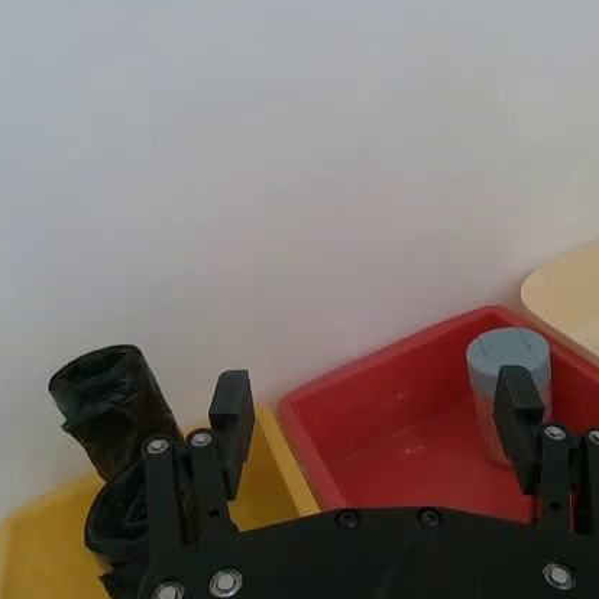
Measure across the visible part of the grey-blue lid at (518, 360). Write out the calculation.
True size ≈ 4.8 cm
Edge pixels: (468, 364), (549, 358)
Apparent size = sqrt((549 - 468)^2 + (364 - 358)^2) = 81 px
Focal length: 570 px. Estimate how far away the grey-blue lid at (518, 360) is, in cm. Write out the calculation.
Depth = focal length * true size / apparent size = 570 * 4.8 / 81 = 33.8 cm
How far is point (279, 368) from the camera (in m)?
0.388
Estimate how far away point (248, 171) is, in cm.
32.8
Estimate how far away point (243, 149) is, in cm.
32.2
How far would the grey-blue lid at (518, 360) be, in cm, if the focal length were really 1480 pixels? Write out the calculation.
Depth = focal length * true size / apparent size = 1480 * 4.8 / 81 = 87.7 cm
